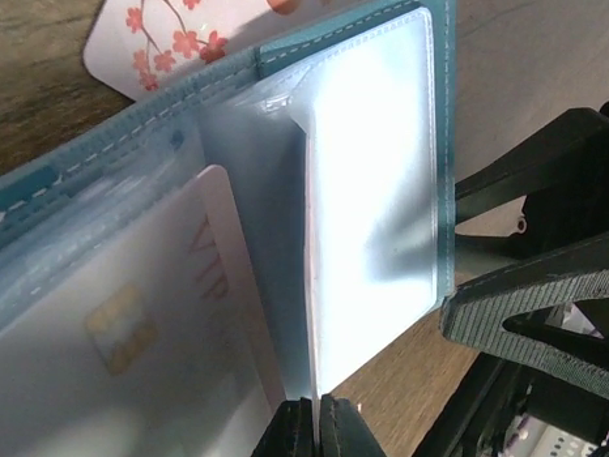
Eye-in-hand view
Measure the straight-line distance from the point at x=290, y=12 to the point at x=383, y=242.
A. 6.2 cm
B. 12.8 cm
A.
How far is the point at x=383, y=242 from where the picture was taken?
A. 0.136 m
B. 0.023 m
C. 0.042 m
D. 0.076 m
A.
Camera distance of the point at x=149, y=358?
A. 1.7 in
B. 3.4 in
B.
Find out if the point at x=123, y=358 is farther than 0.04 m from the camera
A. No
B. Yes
B.
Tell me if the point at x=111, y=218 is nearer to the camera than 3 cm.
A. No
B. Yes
A.
